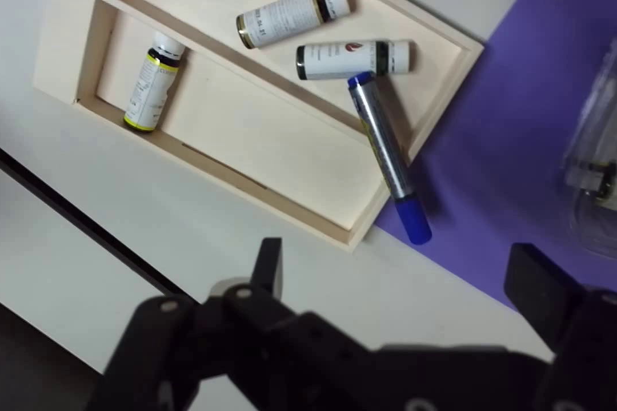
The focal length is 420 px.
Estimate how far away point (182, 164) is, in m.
0.337
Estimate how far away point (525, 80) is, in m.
0.299
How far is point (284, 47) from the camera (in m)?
0.312
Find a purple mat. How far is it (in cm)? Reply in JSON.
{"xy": [477, 149], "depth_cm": 32.3}
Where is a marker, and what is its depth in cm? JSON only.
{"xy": [382, 143], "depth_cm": 28.9}
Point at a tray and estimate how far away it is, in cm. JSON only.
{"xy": [259, 125], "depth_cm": 33.9}
